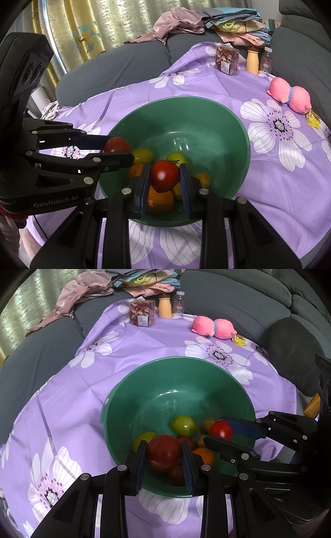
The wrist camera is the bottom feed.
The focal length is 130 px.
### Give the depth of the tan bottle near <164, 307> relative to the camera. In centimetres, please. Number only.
47.1

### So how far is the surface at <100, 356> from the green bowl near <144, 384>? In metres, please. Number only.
0.214

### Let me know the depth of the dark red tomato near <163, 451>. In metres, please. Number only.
0.101

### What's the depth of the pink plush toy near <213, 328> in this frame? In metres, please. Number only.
0.382

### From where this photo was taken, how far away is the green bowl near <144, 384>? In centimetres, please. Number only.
21.3

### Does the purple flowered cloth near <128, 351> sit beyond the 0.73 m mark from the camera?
No

